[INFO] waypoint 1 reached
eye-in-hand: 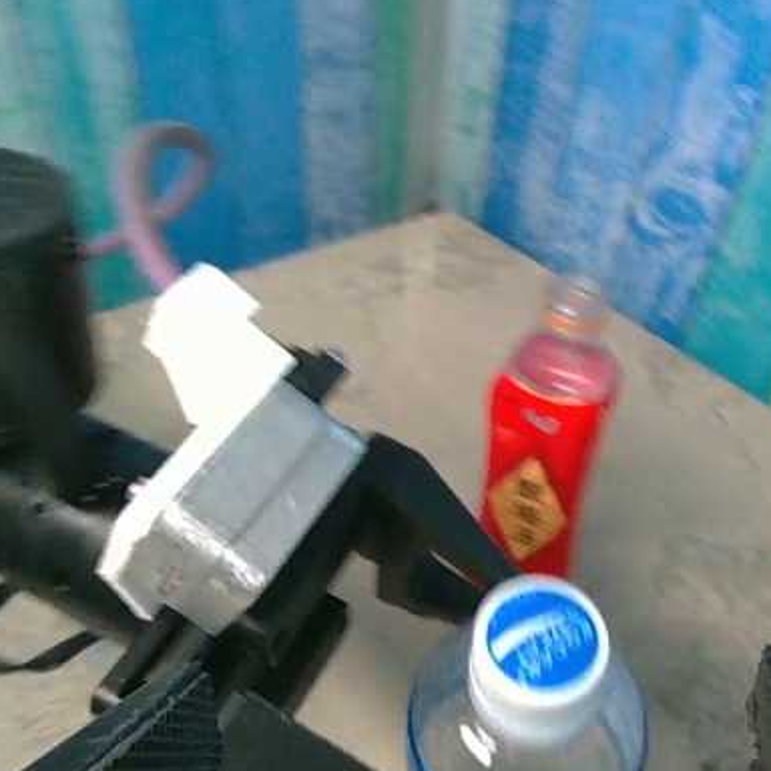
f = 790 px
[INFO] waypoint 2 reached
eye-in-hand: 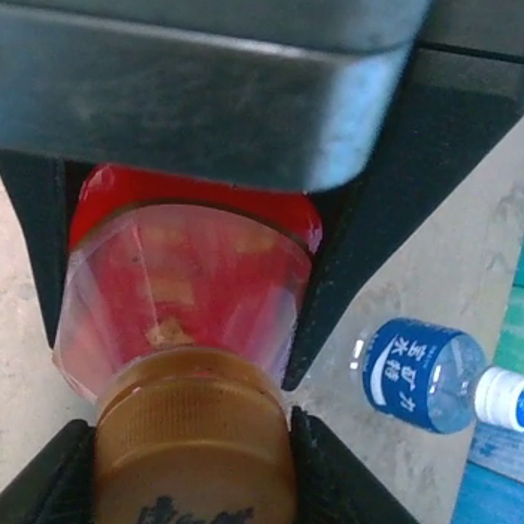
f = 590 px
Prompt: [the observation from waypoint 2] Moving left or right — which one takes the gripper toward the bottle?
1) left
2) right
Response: 2)

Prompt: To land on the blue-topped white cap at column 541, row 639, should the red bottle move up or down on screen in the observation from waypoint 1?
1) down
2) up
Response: 1)

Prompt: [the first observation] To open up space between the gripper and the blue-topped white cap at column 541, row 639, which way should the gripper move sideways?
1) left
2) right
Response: 1)

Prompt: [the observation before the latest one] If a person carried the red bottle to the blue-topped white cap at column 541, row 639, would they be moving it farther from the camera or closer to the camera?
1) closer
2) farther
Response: 1)

